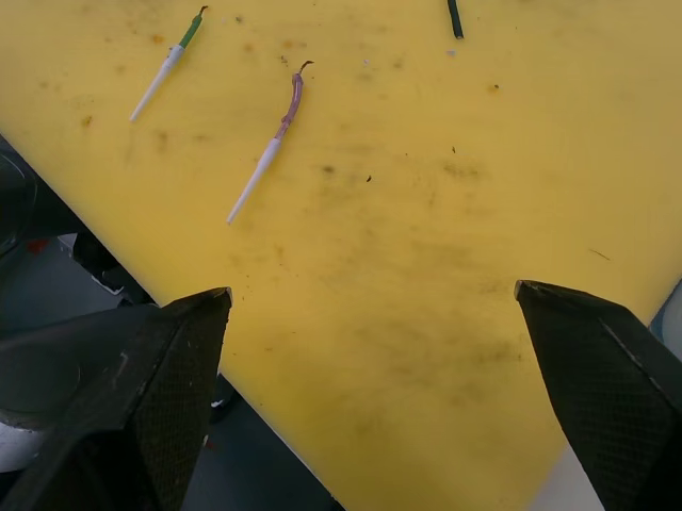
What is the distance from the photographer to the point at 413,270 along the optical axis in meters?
0.176

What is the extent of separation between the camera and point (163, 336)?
72 mm

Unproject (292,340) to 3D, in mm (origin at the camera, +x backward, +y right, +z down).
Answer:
(-164, -18, 33)

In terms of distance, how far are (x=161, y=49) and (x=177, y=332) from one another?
18.6 cm

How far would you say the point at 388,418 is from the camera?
6.15 inches

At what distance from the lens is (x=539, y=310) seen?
94mm

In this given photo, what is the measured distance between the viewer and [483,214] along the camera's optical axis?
7.31 inches

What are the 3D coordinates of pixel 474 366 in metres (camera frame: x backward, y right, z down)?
(-0.164, 0.054, 0.044)

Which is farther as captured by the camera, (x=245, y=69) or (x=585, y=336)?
(x=245, y=69)

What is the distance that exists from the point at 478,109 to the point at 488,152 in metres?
0.025

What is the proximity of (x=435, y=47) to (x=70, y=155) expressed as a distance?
0.600 feet

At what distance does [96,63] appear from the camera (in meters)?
0.202

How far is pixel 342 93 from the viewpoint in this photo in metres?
0.202

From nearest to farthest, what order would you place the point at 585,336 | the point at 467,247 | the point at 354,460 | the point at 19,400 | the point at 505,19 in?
the point at 585,336 → the point at 354,460 → the point at 467,247 → the point at 505,19 → the point at 19,400

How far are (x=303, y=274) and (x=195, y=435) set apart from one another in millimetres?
98

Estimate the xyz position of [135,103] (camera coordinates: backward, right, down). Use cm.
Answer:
(-19.6, -9.5, -7.1)

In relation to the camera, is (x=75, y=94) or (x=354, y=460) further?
(x=75, y=94)

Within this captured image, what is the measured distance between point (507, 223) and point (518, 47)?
0.102m

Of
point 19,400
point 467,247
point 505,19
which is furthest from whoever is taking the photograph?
point 19,400

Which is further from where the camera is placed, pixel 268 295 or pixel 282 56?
pixel 282 56

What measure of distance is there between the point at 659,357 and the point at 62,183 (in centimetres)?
21.2

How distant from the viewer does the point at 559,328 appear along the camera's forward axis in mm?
85

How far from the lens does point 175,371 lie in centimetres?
7.0
